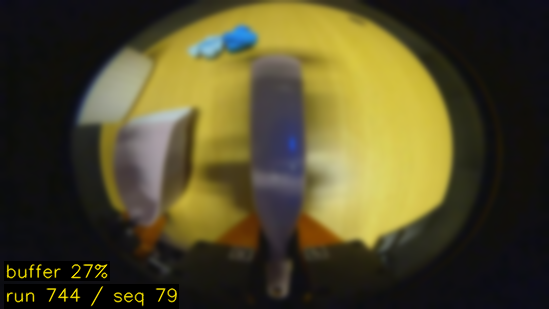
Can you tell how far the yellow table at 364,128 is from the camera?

12.5 cm

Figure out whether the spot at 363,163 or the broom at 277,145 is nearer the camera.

The broom at 277,145

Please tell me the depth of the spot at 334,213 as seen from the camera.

13.9 cm

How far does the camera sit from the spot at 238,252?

6.2 cm

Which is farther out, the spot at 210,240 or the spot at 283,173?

The spot at 210,240

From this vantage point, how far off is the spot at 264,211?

9.2 cm

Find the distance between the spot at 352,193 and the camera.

13.5 cm

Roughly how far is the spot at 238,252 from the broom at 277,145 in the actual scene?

8.0 cm

